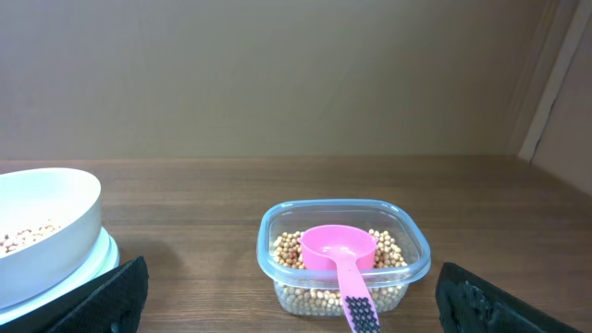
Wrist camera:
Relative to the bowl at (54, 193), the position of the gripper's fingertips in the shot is lower.
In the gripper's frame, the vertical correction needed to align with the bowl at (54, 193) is 4.0 in down.
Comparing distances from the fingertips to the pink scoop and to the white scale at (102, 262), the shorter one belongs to the pink scoop.
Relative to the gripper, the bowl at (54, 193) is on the left.
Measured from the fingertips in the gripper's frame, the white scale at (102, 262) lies 7.8 in left, 5.8 in down and 6.5 in forward.
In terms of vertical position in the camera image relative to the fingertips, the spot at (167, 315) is further down.
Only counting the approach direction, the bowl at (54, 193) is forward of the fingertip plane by 8.9 in.
